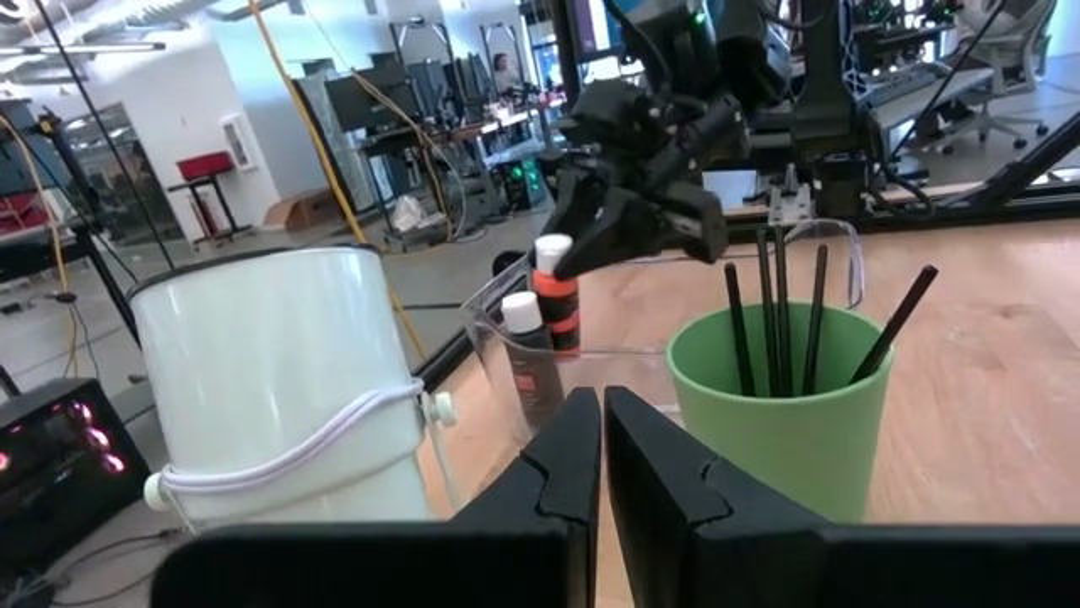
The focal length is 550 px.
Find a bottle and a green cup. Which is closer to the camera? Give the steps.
Bottle: pixel (537, 382), depth ≈ 36.9 cm
Green cup: pixel (800, 439), depth ≈ 19.1 cm
Comparison: 19.1 < 36.9
Closer: green cup
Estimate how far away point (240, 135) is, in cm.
497.8
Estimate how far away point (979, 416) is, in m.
0.331
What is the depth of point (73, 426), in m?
1.864
